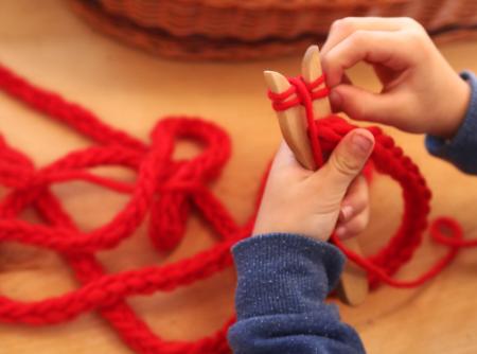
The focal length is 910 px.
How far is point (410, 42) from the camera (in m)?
0.644
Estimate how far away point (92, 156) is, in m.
0.738
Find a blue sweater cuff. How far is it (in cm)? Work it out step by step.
Position in the image: (284, 273)
Endpoints: (237, 283), (343, 261)
Span in pixels = √((343 − 237)² + (283 − 261)²) = 108 px
Actual span ≈ 7.2 cm
Distance = focal length × actual span ÷ span in pixels = 910 × 7.2 ÷ 108 = 60.7 cm
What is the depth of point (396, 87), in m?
0.660
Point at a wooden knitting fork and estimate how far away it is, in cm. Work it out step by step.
Position in the image: (304, 156)
Endpoints: (306, 50), (357, 304)
Span in pixels = √((357 − 306)² + (304 − 50)²) = 259 px
Actual span ≈ 17.0 cm
Distance = focal length × actual span ÷ span in pixels = 910 × 17.0 ÷ 259 = 59.7 cm
